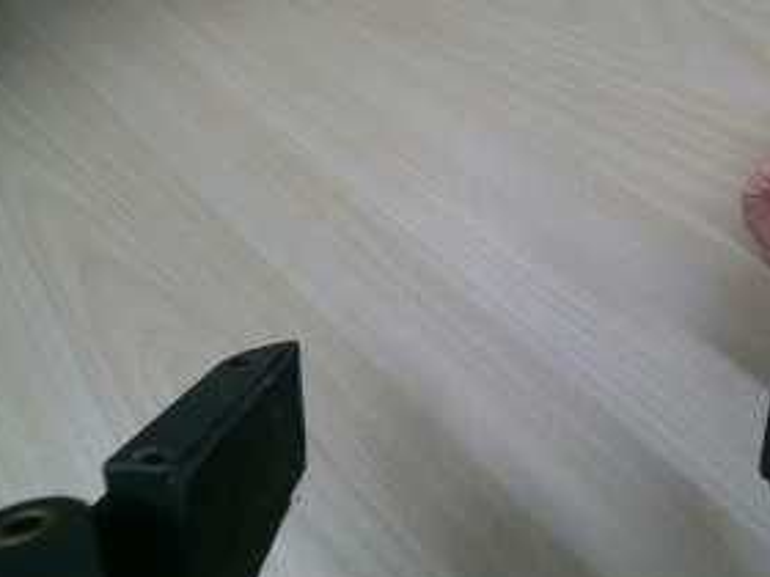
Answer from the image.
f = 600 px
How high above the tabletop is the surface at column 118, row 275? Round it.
0cm
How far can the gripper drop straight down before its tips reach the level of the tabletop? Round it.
3cm
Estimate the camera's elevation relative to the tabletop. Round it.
13cm
